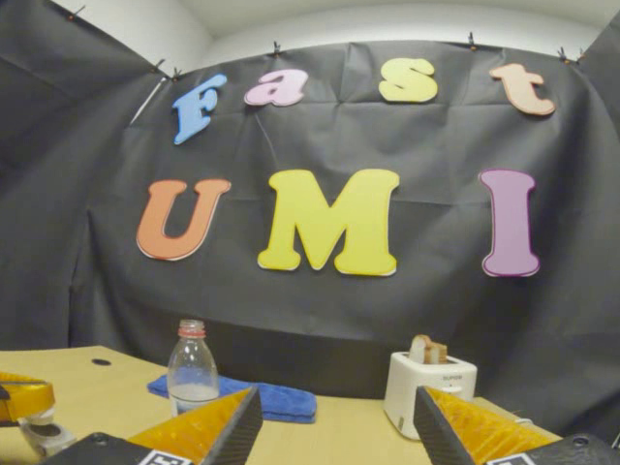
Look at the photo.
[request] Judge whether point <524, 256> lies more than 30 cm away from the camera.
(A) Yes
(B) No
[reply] A
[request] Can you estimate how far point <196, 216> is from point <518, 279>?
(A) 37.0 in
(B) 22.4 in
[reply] A
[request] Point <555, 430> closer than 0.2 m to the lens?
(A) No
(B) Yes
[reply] A
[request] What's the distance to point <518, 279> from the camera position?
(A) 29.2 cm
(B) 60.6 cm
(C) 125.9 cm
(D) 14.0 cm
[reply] B
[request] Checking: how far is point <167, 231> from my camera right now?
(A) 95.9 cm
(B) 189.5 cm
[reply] A
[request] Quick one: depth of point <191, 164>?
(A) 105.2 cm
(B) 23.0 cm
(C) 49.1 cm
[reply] A
